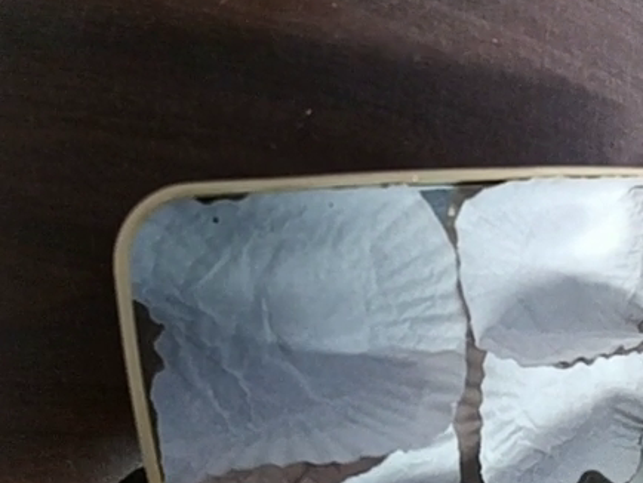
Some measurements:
pixel (x=205, y=39) depth (from camera) (centimeters): 12.3
depth excess of pixel (x=621, y=374) over pixel (x=374, y=455) (centimeters): 4.4
farther of pixel (x=114, y=82) and pixel (x=417, y=412): pixel (x=417, y=412)
